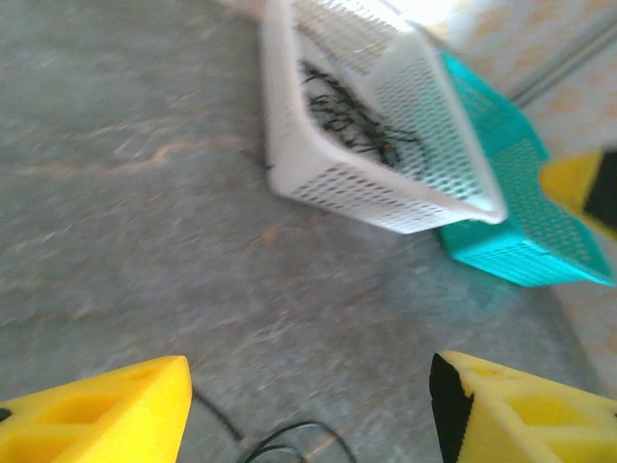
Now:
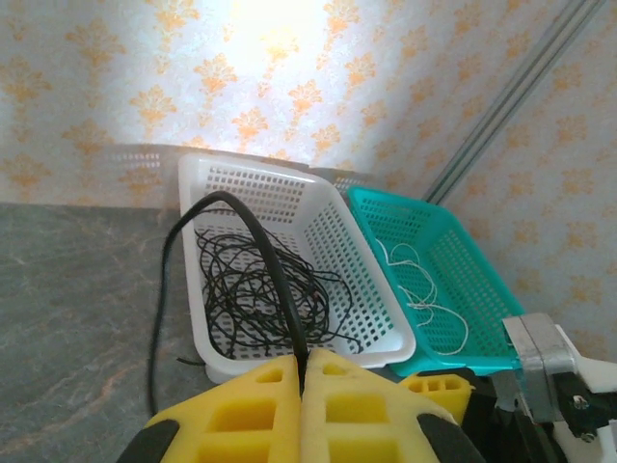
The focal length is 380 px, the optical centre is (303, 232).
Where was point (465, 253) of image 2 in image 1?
[536, 164]
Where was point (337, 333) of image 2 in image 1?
hidden
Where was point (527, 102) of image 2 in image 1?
out of view
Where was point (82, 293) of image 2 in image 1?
[137, 51]
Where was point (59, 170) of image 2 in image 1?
out of view
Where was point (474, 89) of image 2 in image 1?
out of view
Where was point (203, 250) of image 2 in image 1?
hidden
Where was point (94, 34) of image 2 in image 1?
out of view
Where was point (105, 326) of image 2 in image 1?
[161, 94]
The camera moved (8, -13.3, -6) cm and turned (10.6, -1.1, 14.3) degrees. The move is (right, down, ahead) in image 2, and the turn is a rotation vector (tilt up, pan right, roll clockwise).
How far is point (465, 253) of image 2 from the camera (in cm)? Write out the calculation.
Same point in image 1: (536, 164)
Lens distortion: small
Corrected for the turn = (536, 164) rotated by (-10.6, 1.1, -14.3) degrees = (524, 179)
Shift in y = 179 − 253 = -74 px
Pixels from centre = 179 − 232 = -53 px
Depth = (focal length × move down − pixels from centre × move ahead) ÷ shift = (380 × (-13.3) − (-53) × (-6)) ÷ (-74) = (-5054 − 318) ÷ (-74) = -5372 ÷ (-74) = 72.6 cm
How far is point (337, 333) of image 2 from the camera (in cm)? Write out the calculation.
Same point in image 1: hidden, so can't triangulate
Depth ≈ 53.6 cm
